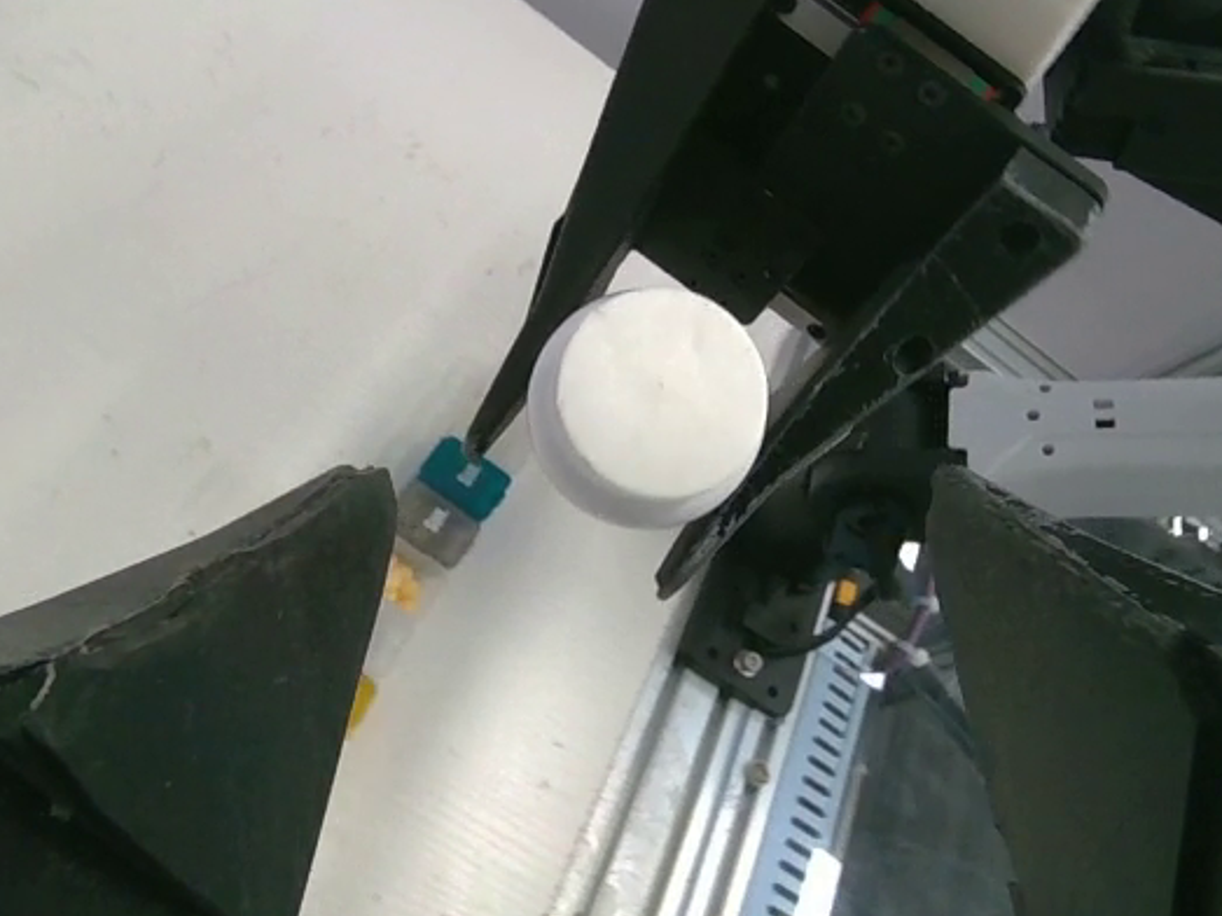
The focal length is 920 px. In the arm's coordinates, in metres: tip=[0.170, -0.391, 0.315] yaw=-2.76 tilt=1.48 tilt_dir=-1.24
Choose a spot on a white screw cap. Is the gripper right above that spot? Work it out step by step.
White screw cap: pixel (646, 412)
Going straight down, the gripper lands at: (619, 515)
Gap right in the image ≈ 0.000 m
Gap up in the image ≈ 0.017 m
Image right, in the arm's axes = (cos(yaw), sin(yaw)) = (cos(-2.76), sin(-2.76)) = (-0.928, -0.372)
Image up, in the arm's axes = (-sin(yaw), cos(yaw)) = (0.372, -0.928)
Move = gap right × image right + gap up × image up = 0.000 × (-0.928, -0.372) + 0.017 × (0.372, -0.928) = (0.006, -0.016) m
Target = tip + move = (0.170, -0.391) + (0.006, -0.016) = (0.176, -0.407) m
Distance to move = √(0.006² + (-0.016)²) = 0.017 m
Lined up (within 0.02 m)? 0.017 < 0.02, so yes
